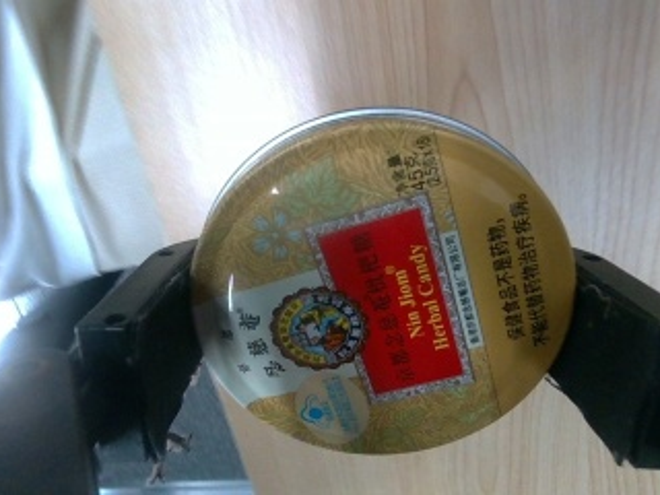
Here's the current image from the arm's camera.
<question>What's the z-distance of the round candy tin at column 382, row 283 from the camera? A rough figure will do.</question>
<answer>3 in</answer>
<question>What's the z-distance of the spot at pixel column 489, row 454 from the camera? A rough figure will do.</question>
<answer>9 in</answer>
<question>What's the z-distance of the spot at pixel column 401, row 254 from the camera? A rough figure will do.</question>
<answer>3 in</answer>
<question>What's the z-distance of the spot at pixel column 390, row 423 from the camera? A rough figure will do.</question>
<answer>3 in</answer>
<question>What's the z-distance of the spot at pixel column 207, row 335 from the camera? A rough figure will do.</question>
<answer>3 in</answer>
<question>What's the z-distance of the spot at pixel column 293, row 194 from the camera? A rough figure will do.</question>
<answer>3 in</answer>
